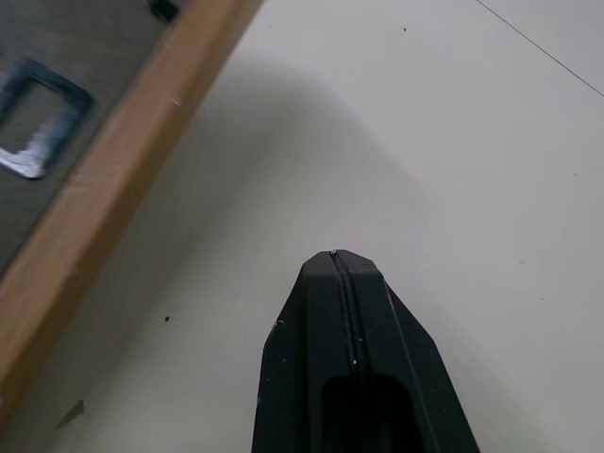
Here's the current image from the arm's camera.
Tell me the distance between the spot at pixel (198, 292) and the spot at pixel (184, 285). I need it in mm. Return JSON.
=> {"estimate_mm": 4}
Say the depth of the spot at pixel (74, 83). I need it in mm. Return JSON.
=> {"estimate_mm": 83}
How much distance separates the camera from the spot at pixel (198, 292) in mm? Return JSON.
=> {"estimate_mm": 104}
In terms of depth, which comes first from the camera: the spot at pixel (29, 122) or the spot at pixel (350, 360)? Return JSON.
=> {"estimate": "spot at pixel (350, 360)"}
